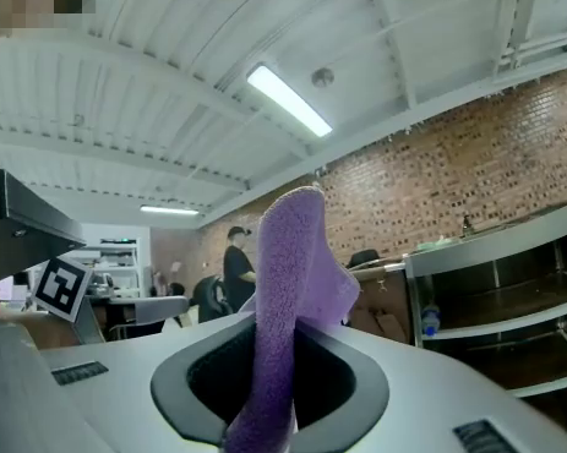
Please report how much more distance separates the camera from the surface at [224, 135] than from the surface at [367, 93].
About 0.58 m

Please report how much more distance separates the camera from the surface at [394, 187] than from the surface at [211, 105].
About 0.70 m

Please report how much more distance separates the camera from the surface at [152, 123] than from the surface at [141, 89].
About 0.64 m

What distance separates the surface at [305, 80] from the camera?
About 2.33 m

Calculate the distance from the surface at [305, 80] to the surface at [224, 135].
About 1.79 m

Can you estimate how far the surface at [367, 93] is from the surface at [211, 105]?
About 2.60 m

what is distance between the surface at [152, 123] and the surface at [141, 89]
About 0.71 m

